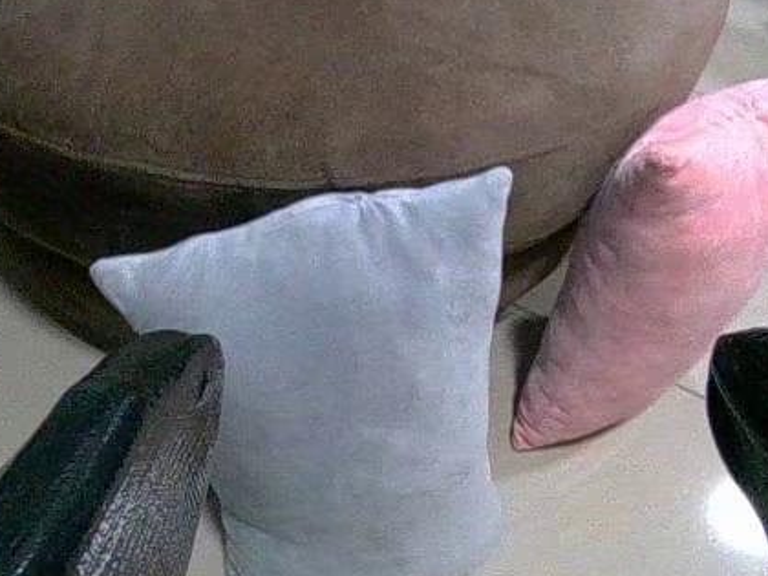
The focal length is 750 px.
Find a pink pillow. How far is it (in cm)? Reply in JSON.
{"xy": [681, 233], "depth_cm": 58.9}
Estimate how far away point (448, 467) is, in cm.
56.0
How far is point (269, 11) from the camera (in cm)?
53.7
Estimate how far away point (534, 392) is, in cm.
80.2
